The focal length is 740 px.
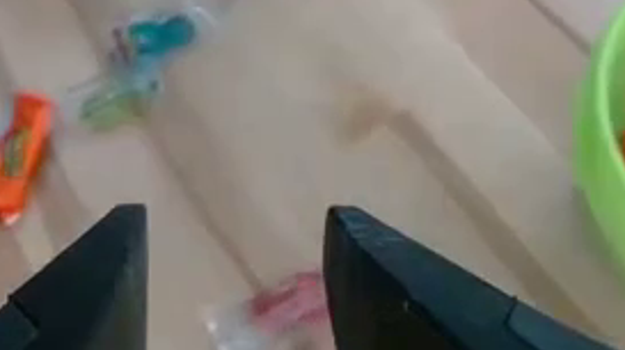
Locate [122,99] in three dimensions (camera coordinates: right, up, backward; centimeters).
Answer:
(-11.3, 4.5, -42.9)

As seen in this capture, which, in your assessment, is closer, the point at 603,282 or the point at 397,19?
the point at 603,282

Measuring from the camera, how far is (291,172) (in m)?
0.403

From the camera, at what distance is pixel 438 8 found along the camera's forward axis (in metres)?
0.427

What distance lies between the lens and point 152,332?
381 millimetres

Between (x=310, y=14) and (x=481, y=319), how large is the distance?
37.6cm

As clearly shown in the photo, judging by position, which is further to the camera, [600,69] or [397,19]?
[397,19]

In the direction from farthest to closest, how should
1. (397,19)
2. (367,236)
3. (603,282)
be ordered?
1. (397,19)
2. (603,282)
3. (367,236)

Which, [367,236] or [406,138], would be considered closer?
[367,236]

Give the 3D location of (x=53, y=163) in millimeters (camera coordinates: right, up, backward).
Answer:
(-152, 6, -421)

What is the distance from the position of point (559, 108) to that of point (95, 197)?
25.0 cm

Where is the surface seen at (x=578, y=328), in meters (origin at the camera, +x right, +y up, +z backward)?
(0.116, -0.068, -0.362)

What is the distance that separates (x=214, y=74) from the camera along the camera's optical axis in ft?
1.410

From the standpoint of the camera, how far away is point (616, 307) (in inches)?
14.31

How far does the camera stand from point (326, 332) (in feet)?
1.220

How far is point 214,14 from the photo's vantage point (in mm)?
444

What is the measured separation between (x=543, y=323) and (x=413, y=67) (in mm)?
350

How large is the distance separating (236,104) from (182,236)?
0.268ft

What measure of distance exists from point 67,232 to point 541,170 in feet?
0.820

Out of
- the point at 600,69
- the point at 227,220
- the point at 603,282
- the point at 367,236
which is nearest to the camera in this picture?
the point at 367,236

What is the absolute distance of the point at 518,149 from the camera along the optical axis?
0.393 metres

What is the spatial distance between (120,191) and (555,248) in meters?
0.223

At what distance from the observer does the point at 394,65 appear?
417 millimetres
